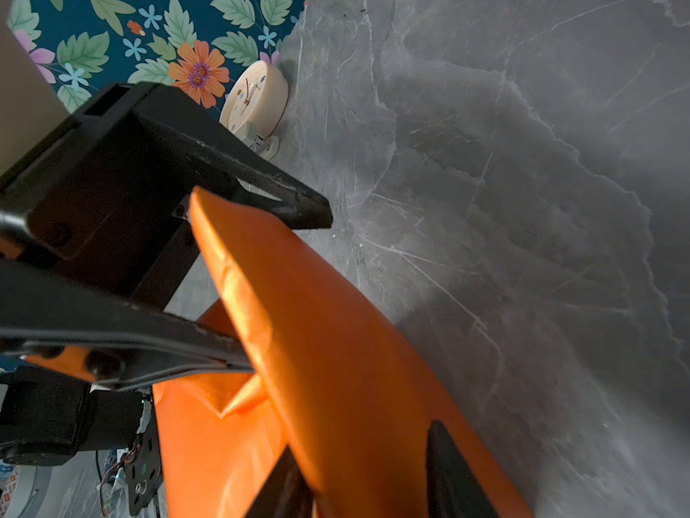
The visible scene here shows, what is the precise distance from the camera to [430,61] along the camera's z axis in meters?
0.314

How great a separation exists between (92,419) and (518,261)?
487 millimetres

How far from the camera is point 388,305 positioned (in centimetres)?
26.0

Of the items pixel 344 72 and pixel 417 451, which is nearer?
pixel 417 451

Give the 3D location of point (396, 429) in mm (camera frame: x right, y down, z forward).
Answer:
(15, 44, 92)

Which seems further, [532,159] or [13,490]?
[13,490]

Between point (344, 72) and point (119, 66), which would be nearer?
point (344, 72)

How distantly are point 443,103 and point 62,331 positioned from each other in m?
0.291

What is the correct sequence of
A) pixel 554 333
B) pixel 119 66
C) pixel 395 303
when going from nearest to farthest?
pixel 554 333
pixel 395 303
pixel 119 66

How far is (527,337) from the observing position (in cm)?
18.7

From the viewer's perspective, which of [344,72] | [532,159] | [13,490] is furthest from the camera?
[13,490]

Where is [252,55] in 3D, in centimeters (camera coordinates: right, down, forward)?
(-17.5, -36.4, 63.6)

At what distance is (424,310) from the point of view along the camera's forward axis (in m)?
0.237

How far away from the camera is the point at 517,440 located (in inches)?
6.92

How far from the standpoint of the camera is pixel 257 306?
88 millimetres

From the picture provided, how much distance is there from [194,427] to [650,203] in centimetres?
24.1

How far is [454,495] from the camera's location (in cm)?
6.4

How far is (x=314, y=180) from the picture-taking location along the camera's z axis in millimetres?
385

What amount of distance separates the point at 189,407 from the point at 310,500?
9.1cm

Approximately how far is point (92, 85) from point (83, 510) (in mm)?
607

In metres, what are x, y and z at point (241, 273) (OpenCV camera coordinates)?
(-0.028, 0.004, 0.092)

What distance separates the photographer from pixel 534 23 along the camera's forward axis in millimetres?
247

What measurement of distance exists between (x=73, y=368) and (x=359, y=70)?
38.5cm
